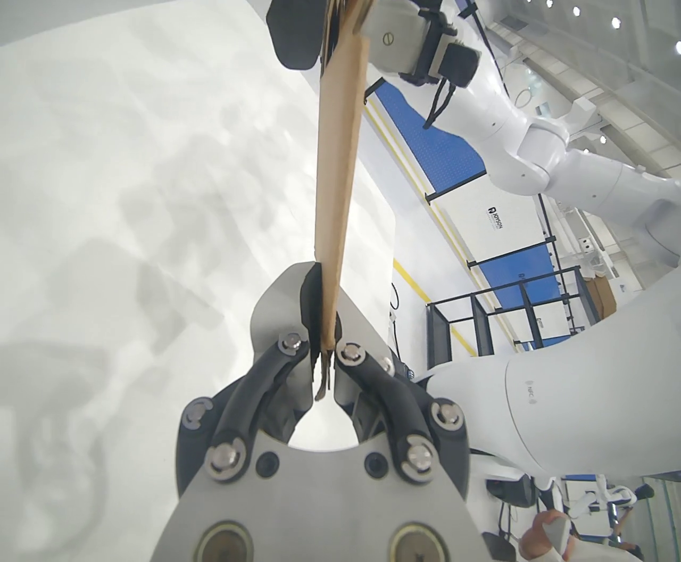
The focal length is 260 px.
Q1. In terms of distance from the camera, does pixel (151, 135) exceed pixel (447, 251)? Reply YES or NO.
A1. NO.

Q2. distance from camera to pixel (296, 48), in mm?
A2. 183 mm.

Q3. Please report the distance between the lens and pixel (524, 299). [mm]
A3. 1698 mm.

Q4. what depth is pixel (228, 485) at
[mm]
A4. 53 mm.

